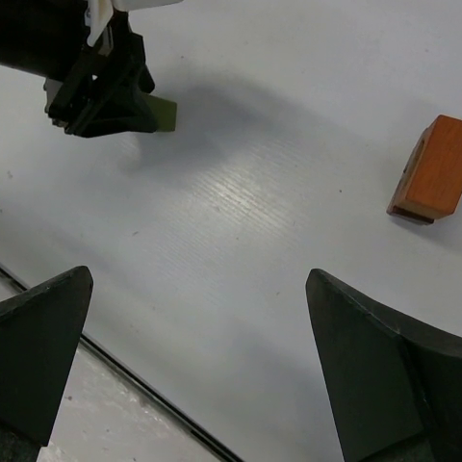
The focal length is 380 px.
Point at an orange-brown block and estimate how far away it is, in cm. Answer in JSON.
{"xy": [439, 168], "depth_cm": 23.8}
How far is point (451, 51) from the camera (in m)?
0.312
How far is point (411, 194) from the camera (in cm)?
24.2
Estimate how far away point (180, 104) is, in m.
0.366
